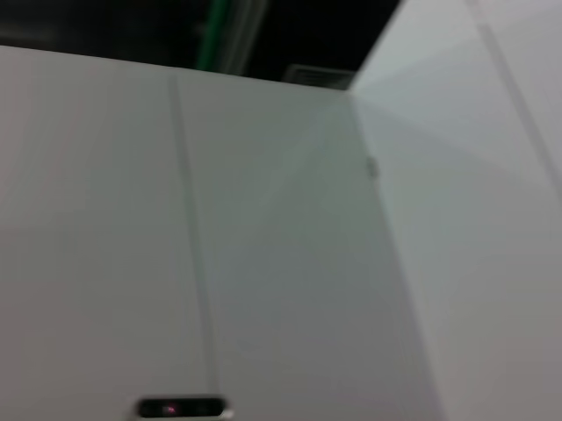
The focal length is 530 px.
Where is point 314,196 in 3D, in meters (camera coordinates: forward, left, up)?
(1.006, -0.053, 0.029)

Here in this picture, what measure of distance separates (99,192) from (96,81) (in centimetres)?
22.0

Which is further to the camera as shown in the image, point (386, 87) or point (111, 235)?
point (386, 87)

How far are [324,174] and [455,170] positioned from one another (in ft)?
0.89

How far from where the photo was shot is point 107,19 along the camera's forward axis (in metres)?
2.82

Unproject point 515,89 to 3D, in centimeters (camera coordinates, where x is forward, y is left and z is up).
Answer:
(71.5, -30.5, 16.3)

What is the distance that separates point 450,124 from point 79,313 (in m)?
0.64

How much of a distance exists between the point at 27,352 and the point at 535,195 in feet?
2.36

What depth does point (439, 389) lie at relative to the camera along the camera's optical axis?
0.92 metres

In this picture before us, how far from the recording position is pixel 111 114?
930 millimetres

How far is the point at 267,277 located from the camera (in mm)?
903

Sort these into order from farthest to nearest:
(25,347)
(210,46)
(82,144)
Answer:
(210,46)
(82,144)
(25,347)

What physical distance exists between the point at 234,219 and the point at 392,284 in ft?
1.04

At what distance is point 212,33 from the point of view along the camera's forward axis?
8.197ft

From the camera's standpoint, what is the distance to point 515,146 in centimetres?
72.4

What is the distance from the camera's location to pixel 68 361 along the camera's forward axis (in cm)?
76.1

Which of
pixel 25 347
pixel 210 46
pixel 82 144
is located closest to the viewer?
pixel 25 347

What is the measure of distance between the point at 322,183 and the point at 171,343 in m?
0.41

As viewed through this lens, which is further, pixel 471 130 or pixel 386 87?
pixel 386 87

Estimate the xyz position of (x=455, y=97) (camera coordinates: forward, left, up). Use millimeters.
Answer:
(832, -262, 178)

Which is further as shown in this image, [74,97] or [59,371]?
[74,97]

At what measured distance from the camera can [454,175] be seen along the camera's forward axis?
85.1cm

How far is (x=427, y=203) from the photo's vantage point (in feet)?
3.03
